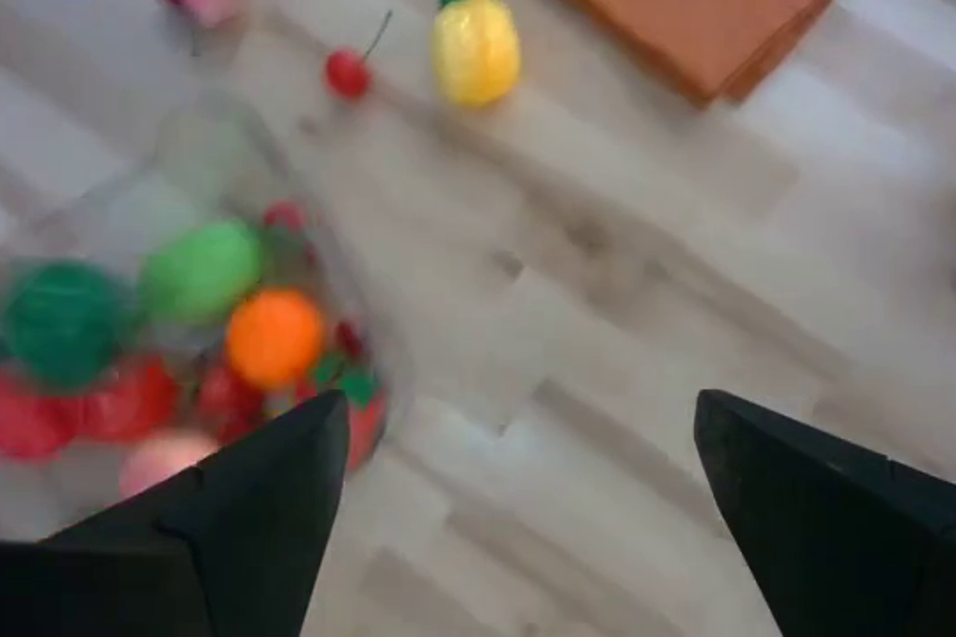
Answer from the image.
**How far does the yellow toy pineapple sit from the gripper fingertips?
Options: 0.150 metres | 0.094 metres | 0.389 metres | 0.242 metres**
0.242 metres

